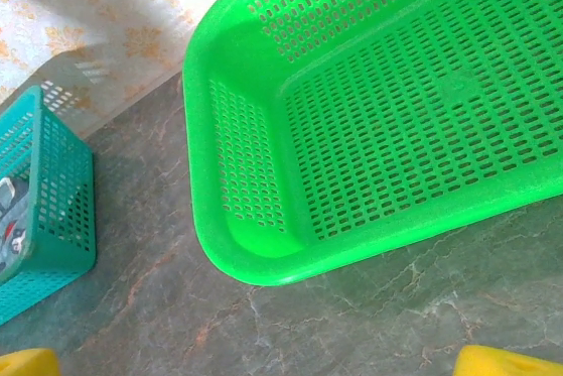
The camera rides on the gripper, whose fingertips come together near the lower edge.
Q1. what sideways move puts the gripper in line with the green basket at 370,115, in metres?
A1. right 0.096 metres

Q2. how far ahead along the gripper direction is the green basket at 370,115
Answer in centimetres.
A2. about 26.3 centimetres

